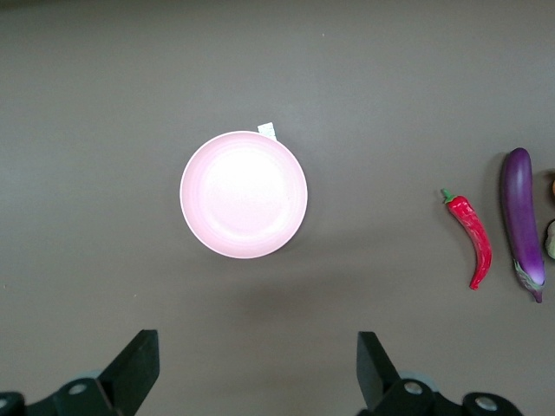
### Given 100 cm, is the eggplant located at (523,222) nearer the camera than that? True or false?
true

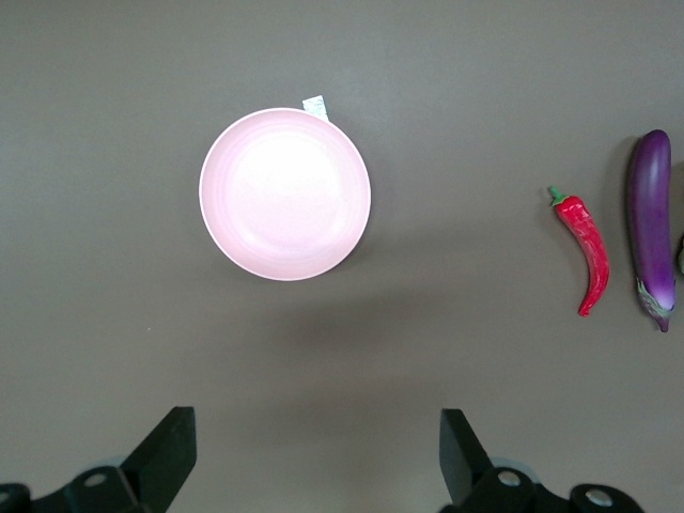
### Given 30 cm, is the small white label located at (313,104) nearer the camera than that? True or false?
false

